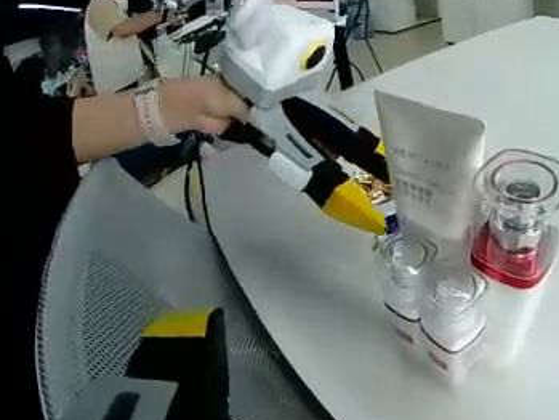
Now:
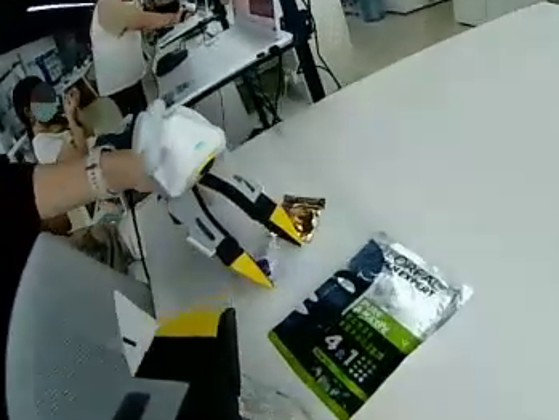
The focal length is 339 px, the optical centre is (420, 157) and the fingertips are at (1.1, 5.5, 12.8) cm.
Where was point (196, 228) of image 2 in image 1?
[288, 143]
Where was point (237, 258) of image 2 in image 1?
[341, 185]
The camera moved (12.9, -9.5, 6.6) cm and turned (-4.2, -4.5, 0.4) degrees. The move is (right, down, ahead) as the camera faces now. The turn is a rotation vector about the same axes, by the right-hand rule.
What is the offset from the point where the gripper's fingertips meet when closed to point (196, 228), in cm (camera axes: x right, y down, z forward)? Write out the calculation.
Same point in image 1: (288, 143)
Lens distortion: too large to triangulate
Estimated depth ≈ 26.2 cm
Right of the camera ≈ -21.0 cm
Down from the camera ≈ 6.7 cm
Offset = (right, down, depth) − fingertips = (-21.0, 6.7, 26.2) − (1.1, 5.5, 12.8) = (-22.1, 1.2, 13.4) cm
Between the fingers? no
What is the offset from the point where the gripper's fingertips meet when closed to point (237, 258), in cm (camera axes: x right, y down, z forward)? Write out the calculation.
Same point in image 1: (341, 185)
Lens distortion: too large to triangulate
Estimated depth ≈ 28.0 cm
Right of the camera ≈ -17.5 cm
Down from the camera ≈ 9.7 cm
Offset = (right, down, depth) − fingertips = (-17.5, 9.7, 28.0) − (1.1, 5.5, 12.8) = (-18.6, 4.2, 15.2) cm
Between the fingers? no
